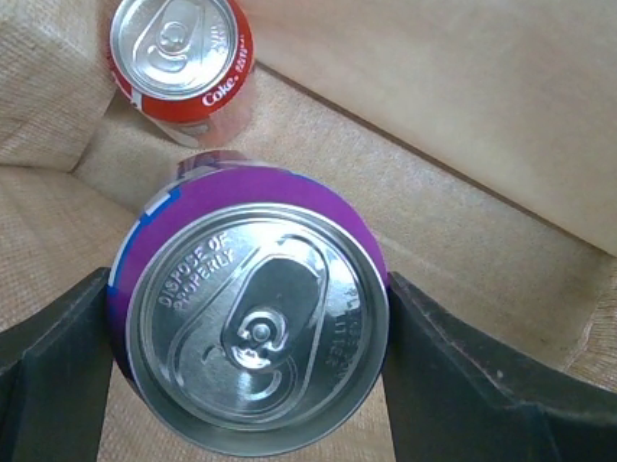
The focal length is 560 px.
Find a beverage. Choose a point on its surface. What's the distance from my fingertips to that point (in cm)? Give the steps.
Where the fingertips would meet: at (248, 280), depth ≈ 14.9 cm
Beverage: at (181, 42), depth ≈ 23.9 cm
Forward = object depth - fingertip depth = 23.9 - 14.9 = 9.0 cm
Right of the fingertips ≈ -3.1 cm
Down from the fingertips ≈ -9.0 cm
Distance = √(forward² + right² + down²) = √(9.0² + (-3.1)² + (-9.0)²) = 13.1 cm
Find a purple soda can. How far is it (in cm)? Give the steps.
Location: (249, 302)
Edge pixels: (186, 438), (314, 181)
Span in the image = √((314 - 186)² + (438 - 181)²) = 287 px
Real span ≈ 5.8 cm
Distance from the camera = focal length · real span / span in the image = 560 · 5.8 / 287 = 11.3 cm
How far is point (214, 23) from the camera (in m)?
0.240
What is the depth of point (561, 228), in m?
0.341
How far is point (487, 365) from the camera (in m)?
0.084
